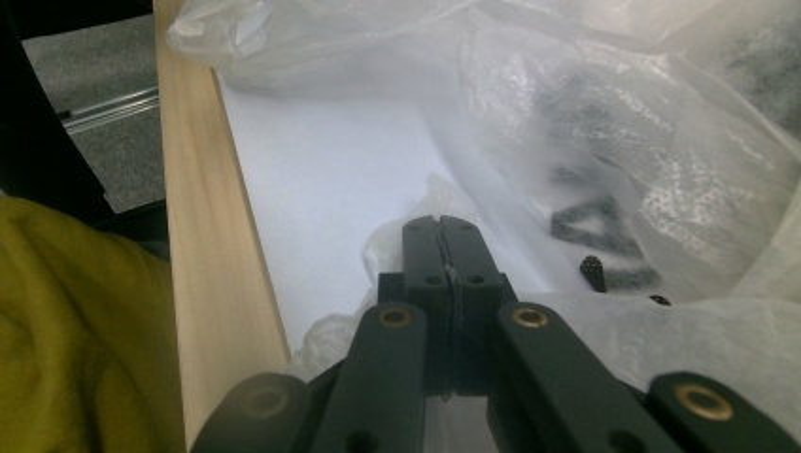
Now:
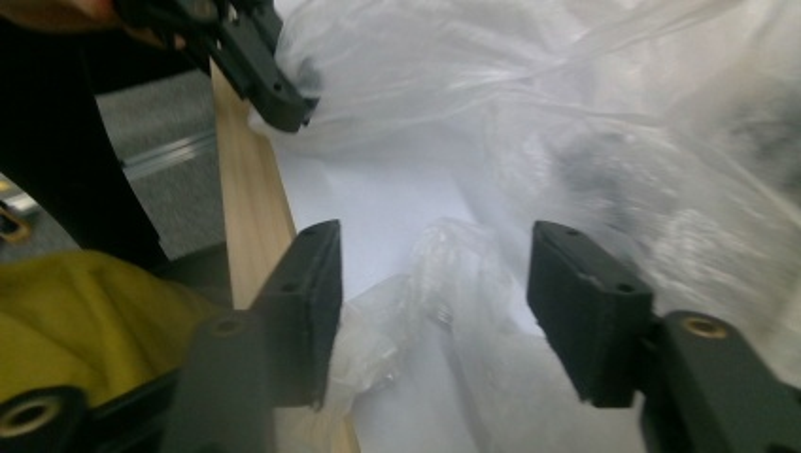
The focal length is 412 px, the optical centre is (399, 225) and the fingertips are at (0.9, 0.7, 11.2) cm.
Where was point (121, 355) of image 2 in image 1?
[49, 310]
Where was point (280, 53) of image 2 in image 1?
out of view
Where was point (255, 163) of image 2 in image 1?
[203, 106]
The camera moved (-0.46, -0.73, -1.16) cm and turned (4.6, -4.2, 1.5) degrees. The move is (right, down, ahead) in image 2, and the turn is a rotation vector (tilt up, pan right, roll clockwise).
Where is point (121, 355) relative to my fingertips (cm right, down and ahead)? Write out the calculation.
In image 1: (49, 310)
Lens distortion: small
Without the rotation = (49, 310) rotated by (-4.6, 4.2, -1.5) degrees = (94, 348)
Disparity in x = 94 - 121 = -27 px
Pixels from centre = 94 - 399 = -305 px
Depth = (focal length * move right - pixels from centre * move ahead) / disparity = (412 * (-0.46) - (-305) * (-1.16)) / (-27) = (-189.52 - 353.8) / (-27) = -543.32 / (-27) = 20.1 cm
Right of the camera = (x - centre x) * depth / focal length = (121 - 399) * 20.1 / 412 = -13.6 cm
Down from the camera = (y - centre y) * depth / focal length = (355 - 225) * 20.1 / 412 = 6.3 cm
From the fingertips = (right, down, depth) - fingertips = (-13.6, 6.3, 20.1) - (0.9, 0.7, 11.2) = (-14.5, 5.6, 8.9) cm
If I closed now, would that point be between the fingertips? no
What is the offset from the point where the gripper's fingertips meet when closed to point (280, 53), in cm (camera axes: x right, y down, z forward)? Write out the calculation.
In image 1: out of view, so can't triangulate
Depth by eye ~ 15.8 cm
Right of the camera = (x - centre x) * depth / focal length = (280 - 399) * 15.8 / 412 = -4.6 cm
Down from the camera = (y - centre y) * depth / focal length = (53 - 225) * 15.8 / 412 = -6.6 cm
From the fingertips = (right, down, depth) - fingertips = (-4.6, -6.6, 15.8) - (0.9, 0.7, 11.2) = (-5.5, -7.3, 4.6) cm
If I closed now, would that point be between the fingertips? no
